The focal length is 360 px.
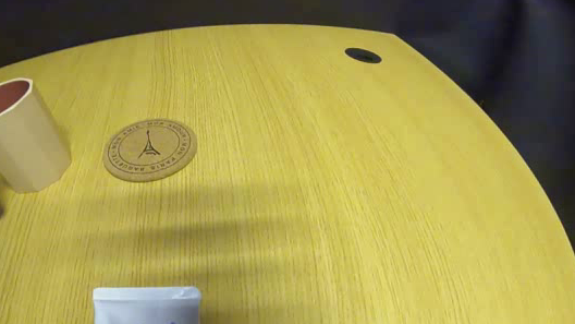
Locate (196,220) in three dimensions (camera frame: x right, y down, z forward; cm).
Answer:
(-6.6, 4.8, 24.2)

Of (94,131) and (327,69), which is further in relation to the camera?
(327,69)

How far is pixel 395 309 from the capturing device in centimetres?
20.8

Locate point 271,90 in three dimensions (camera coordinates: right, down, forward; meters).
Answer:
(-0.012, -0.092, 0.393)

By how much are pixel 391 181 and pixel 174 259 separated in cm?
19.5

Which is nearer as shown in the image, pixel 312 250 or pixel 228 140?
pixel 312 250

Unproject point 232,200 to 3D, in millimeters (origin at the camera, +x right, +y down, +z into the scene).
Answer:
(-42, 33, 261)

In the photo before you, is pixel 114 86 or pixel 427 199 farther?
pixel 114 86

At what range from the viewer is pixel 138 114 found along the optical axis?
34.6 cm

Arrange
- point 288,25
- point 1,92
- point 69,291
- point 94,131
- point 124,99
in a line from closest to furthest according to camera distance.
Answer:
point 69,291 < point 1,92 < point 94,131 < point 124,99 < point 288,25

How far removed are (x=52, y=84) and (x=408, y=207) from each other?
1.524 feet

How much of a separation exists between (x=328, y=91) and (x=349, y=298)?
0.887ft

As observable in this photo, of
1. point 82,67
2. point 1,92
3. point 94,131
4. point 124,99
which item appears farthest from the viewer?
point 82,67

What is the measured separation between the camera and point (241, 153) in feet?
0.997

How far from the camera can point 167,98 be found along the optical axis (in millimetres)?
370

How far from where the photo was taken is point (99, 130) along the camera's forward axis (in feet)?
1.059

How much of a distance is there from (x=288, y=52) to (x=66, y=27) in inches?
13.91

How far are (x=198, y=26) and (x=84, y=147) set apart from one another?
36.4 centimetres

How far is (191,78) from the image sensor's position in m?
0.409

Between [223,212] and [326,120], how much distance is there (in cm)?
16.4

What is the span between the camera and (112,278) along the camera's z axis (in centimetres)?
19.7

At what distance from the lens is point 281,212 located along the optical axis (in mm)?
258

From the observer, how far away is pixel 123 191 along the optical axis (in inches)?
10.19
